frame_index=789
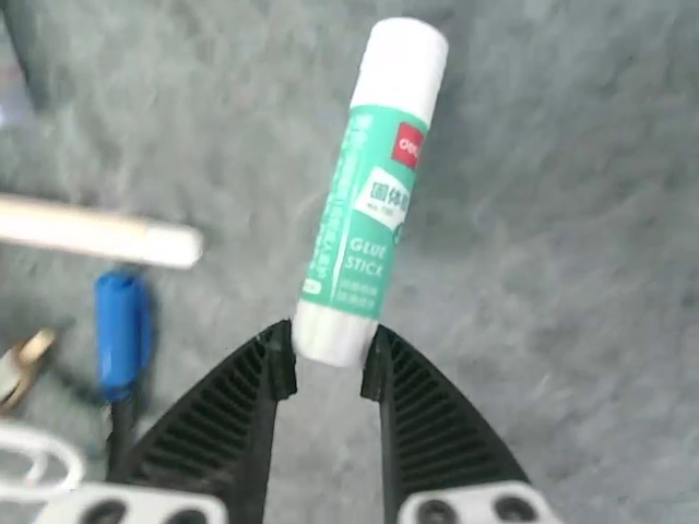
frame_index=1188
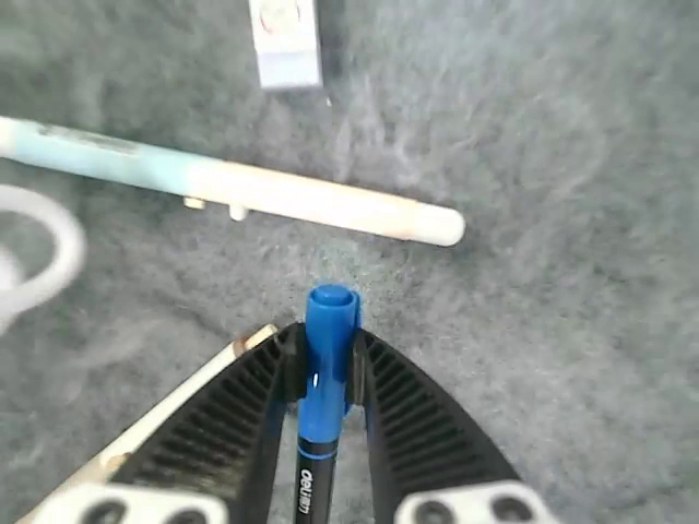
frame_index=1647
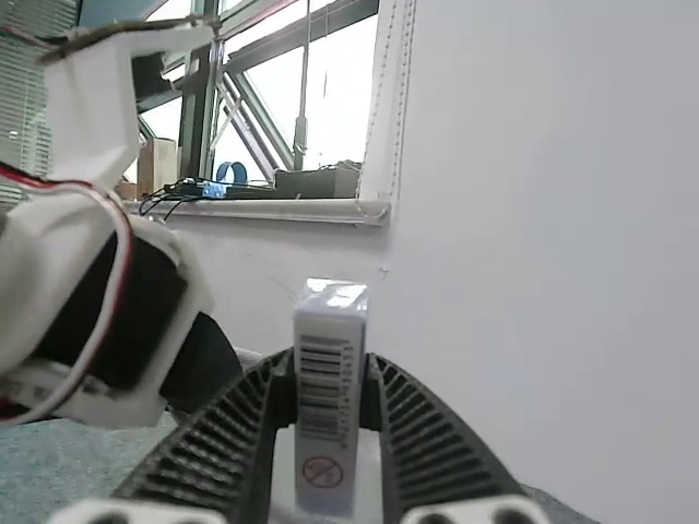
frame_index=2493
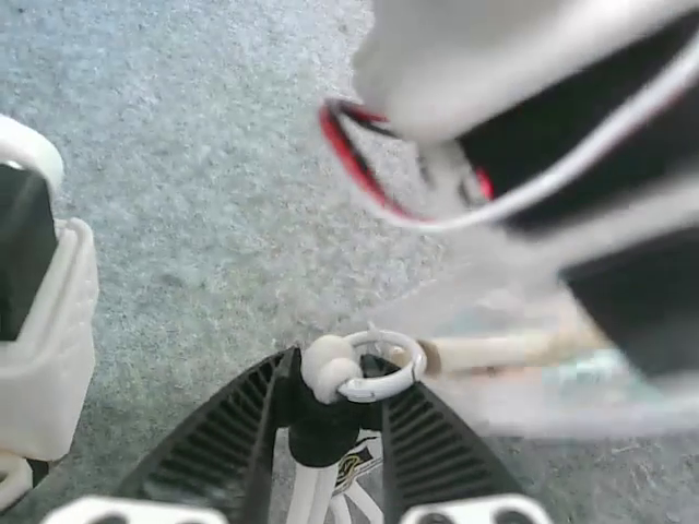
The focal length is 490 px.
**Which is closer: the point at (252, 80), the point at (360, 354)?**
The point at (360, 354)

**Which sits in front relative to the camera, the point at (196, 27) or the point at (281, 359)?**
The point at (281, 359)

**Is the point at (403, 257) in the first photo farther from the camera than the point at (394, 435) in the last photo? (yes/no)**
Yes

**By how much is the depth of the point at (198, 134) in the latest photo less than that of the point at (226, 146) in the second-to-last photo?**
92.9 centimetres

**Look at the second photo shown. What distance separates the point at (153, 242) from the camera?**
15.9 centimetres

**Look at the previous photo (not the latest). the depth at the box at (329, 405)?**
12.5 centimetres

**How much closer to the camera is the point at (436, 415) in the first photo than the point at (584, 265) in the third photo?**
33.0 centimetres

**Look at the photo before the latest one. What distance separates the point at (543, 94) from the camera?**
47.7 centimetres

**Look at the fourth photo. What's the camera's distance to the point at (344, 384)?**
11.1 centimetres

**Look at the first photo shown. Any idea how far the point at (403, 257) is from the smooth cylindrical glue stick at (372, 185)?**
4.8 centimetres

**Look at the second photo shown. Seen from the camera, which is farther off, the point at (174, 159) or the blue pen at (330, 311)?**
The point at (174, 159)

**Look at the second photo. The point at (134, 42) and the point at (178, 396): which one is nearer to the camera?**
The point at (134, 42)

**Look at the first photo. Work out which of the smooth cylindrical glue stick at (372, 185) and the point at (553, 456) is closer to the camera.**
The smooth cylindrical glue stick at (372, 185)

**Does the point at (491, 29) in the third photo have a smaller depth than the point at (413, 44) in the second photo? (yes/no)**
No

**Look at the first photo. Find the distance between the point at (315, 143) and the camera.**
14.5 centimetres

